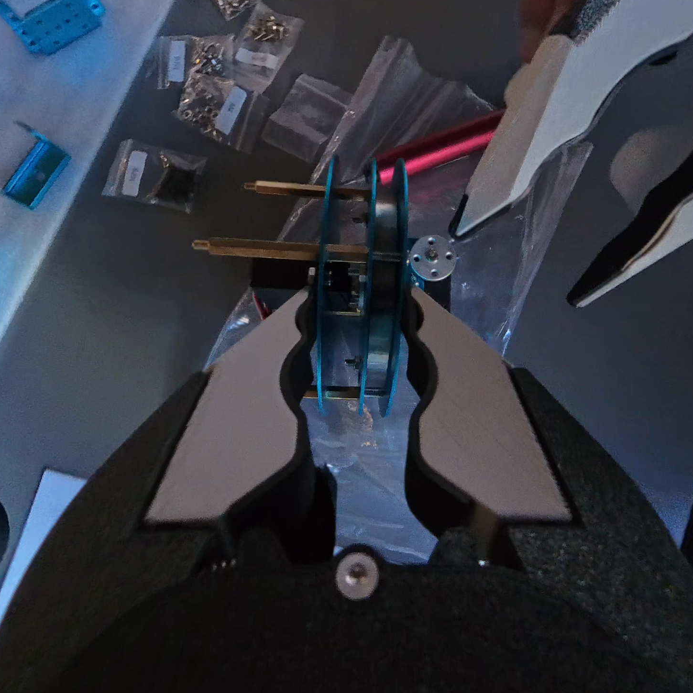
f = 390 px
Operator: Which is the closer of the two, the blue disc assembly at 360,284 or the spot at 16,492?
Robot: The blue disc assembly at 360,284 is closer to the camera.
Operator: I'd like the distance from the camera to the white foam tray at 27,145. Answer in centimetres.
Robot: I'd estimate 25.7 centimetres.
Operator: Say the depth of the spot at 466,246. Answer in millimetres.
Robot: Roughly 248 millimetres.
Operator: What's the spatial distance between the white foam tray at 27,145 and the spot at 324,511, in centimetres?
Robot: About 30.4 centimetres.
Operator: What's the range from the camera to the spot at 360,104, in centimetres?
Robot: Somewhere near 25.7 centimetres.
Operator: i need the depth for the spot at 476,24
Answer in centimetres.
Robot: Somewhere near 26.1 centimetres.
